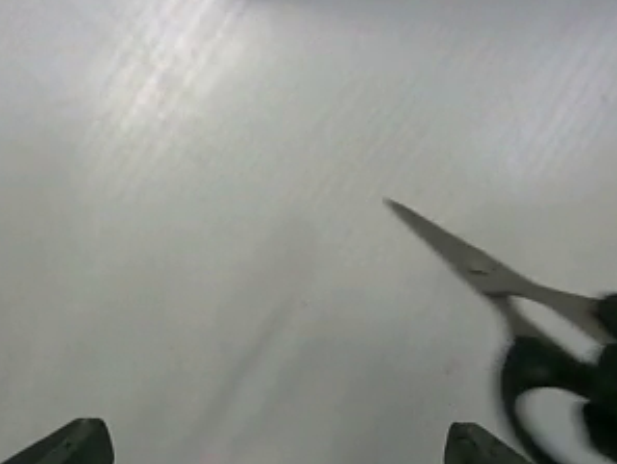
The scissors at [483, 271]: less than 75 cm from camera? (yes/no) yes
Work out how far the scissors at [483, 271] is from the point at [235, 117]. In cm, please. Approximately 11.8 cm.
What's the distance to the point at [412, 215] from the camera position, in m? Somewhere near 0.324 m.
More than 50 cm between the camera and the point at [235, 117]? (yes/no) no
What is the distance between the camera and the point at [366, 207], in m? I'd estimate 0.318 m.
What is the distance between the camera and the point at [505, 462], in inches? 4.5 in.
